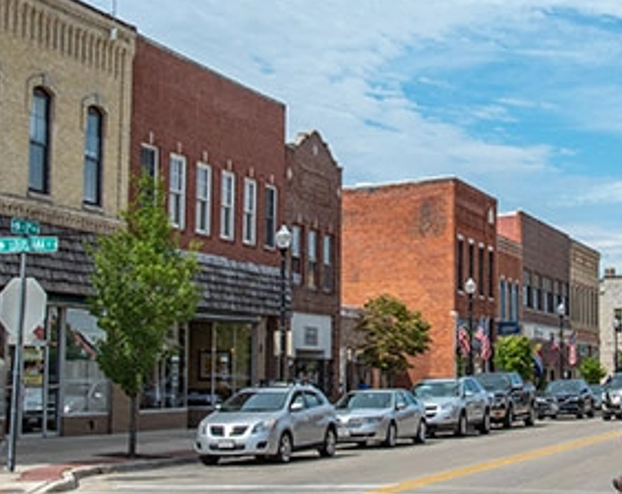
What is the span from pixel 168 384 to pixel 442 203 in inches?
1030

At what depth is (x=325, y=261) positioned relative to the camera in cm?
4643

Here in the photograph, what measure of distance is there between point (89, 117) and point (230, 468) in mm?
11847

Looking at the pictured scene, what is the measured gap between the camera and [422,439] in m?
32.5

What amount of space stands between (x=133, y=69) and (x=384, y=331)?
19.1 meters

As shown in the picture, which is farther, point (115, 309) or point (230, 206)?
point (230, 206)

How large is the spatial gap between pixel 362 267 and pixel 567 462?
38084 mm

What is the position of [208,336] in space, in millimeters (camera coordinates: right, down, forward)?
(-2851, 2484, 38996)

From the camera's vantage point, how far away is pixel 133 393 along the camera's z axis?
88.1ft

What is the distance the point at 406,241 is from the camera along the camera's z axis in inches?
2430

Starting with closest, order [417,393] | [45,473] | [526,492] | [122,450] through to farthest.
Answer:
[526,492] → [45,473] → [122,450] → [417,393]

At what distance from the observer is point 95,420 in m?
33.2

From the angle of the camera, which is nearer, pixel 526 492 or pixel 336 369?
pixel 526 492

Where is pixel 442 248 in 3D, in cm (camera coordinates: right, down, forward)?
(582, 5, 6074)

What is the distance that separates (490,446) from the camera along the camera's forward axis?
1193 inches

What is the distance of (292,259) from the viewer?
144 ft

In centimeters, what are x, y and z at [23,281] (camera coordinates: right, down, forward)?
(-460, 53, 2249)

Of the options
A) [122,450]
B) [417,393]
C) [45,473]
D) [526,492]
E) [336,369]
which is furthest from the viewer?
[336,369]

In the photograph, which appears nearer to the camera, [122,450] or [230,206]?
[122,450]

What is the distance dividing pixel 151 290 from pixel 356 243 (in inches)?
1479

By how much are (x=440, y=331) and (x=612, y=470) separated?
3827 cm

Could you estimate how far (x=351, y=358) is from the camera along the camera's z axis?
166ft

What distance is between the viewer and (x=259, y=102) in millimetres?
41155
